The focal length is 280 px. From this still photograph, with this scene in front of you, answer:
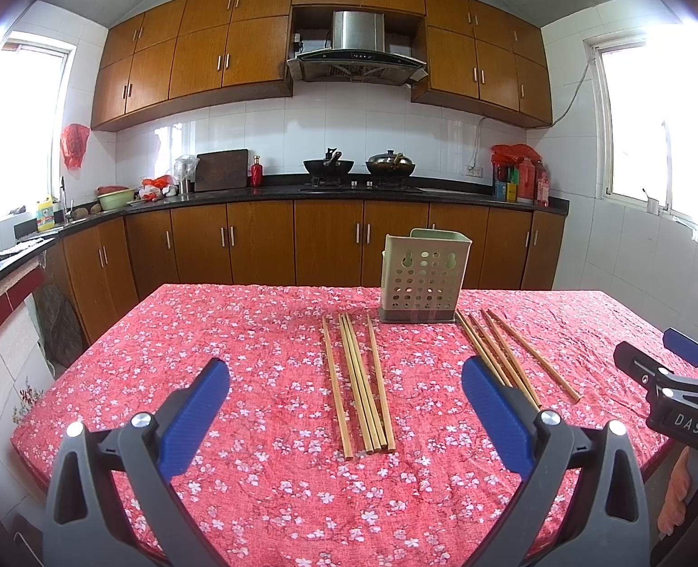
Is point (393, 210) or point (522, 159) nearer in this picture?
point (393, 210)

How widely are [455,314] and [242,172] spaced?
182.7cm

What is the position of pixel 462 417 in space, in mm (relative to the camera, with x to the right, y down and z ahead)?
(120, 142, 254)

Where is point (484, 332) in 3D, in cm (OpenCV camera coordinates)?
(21.8, 7.9, 41.0)

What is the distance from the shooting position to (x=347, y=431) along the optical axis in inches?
9.52

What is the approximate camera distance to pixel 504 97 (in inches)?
56.39

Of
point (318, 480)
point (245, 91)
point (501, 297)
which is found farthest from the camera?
point (245, 91)

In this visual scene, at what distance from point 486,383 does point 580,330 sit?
52.2 cm

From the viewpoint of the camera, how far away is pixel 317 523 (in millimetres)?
151

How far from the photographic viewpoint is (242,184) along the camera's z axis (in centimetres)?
180.8

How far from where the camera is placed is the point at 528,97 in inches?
56.11

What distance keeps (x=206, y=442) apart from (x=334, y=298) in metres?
0.352

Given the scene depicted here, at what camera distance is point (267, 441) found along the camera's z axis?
0.224 m

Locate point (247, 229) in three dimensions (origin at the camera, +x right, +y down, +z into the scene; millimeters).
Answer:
(-555, -299, 1450)

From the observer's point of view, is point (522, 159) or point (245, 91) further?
point (522, 159)

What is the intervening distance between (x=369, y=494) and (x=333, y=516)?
0.036 m

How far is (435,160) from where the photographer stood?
192.8 cm

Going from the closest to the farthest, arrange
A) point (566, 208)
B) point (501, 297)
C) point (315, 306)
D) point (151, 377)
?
point (151, 377), point (315, 306), point (501, 297), point (566, 208)

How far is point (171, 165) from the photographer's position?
1.742m

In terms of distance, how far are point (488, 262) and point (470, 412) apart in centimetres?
162.9

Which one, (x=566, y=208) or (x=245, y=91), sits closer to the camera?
(x=245, y=91)

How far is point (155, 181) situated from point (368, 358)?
218.1cm

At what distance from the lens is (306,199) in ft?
4.672
